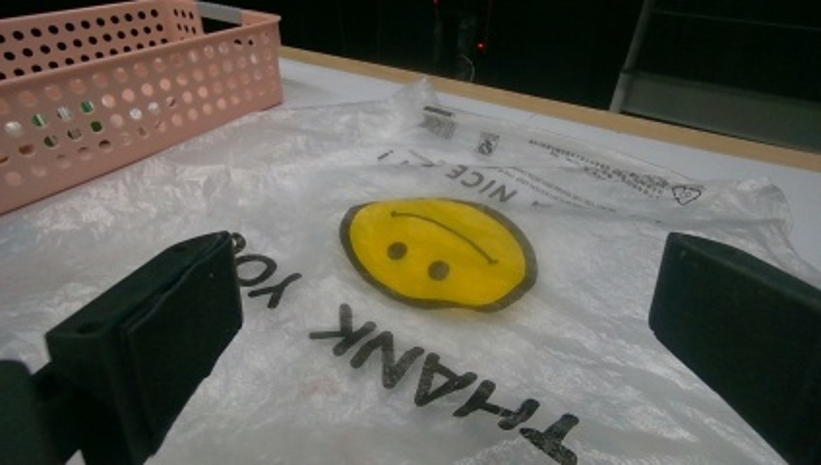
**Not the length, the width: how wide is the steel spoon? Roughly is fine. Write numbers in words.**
not in frame

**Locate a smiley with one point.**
(436, 252)

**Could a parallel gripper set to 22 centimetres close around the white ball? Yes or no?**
no white ball in this image

